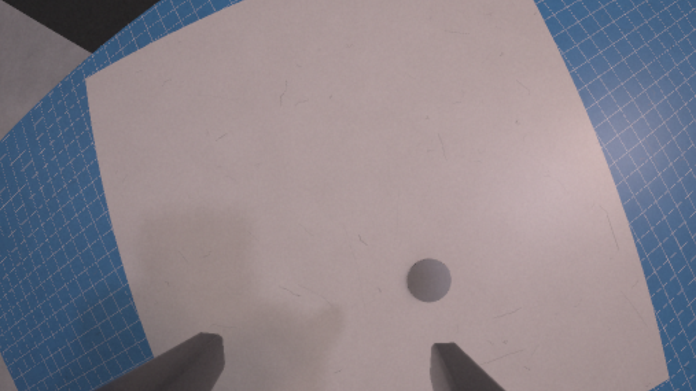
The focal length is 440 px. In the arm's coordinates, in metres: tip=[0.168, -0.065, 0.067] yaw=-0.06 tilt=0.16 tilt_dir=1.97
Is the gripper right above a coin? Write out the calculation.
Coin: at (428, 280)
Spot straight below the gripper: (360, 296)
Error right in the image: about 0.031 m
Error up in the image: about 0.008 m
Image right, in the arm's axes = (cos(yaw), sin(yaw)) = (cos(-0.06), sin(-0.06)) = (0.998, -0.060)
Image up, in the arm's axes = (-sin(yaw), cos(yaw)) = (0.060, 0.998)
Move = error right * image right + error up * image up = 0.031 * (0.998, -0.060) + 0.008 * (0.060, 0.998) = (0.031, 0.006) m
New position = tip + move = (0.168, -0.065) + (0.031, 0.006) = (0.199, -0.059) m
Length of the move = sqrt(0.031^2 + 0.006^2) = 0.032 m
Lined up (within 0.02 m)? 0.032 >= 0.02, so no
